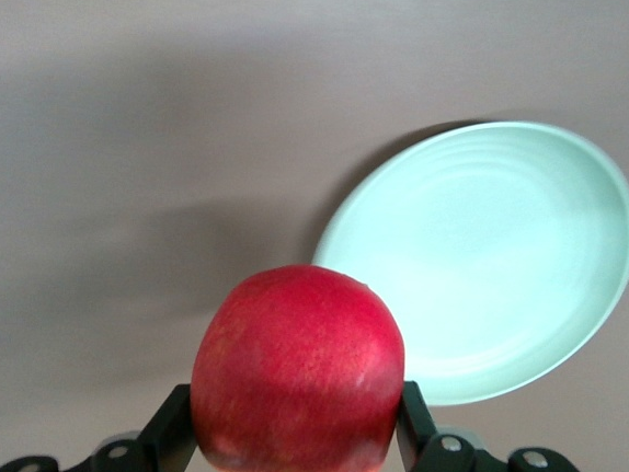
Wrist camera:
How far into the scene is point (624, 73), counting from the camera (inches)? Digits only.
10.3
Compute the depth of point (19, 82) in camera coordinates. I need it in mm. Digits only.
240
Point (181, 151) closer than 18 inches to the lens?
Yes
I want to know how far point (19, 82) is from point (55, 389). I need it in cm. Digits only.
23.1
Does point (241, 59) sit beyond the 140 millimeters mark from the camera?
Yes
